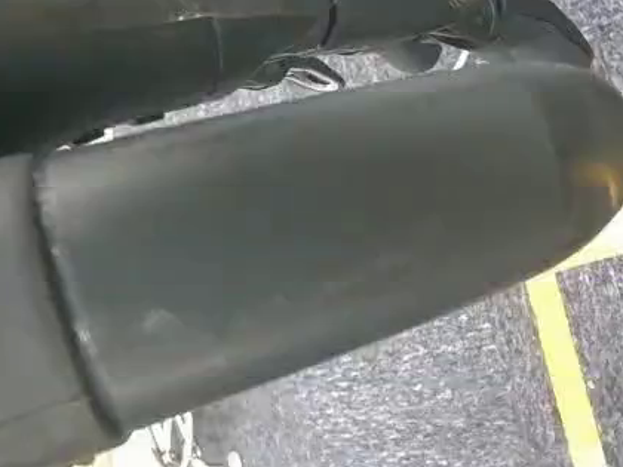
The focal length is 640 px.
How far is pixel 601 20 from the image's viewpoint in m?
0.530

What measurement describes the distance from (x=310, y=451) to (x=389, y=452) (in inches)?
6.92

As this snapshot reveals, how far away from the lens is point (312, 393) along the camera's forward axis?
37.62 inches

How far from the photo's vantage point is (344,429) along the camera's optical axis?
2.972ft

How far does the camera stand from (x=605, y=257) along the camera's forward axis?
0.552 meters

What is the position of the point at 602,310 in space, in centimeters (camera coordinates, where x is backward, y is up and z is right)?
(-56.0, -7.2, 27.2)

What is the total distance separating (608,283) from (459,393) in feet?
0.817

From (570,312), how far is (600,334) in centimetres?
3.6

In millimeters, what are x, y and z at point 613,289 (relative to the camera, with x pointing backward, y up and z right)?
(-551, -52, 277)

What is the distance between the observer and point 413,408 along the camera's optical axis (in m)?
0.795

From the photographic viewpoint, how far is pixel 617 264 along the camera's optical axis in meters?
0.544

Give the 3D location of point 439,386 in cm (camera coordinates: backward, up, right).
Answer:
(-75.3, -18.4, 15.6)

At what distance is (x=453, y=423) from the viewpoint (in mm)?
745

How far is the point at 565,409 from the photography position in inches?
23.91

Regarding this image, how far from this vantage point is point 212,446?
3.964ft
